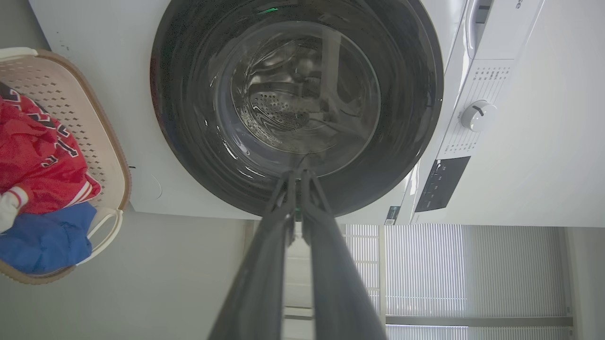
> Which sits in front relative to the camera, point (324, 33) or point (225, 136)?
Closer: point (324, 33)
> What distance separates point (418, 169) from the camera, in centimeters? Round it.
Roughly 49 cm.
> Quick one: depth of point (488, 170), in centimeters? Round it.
Looks like 51 cm.
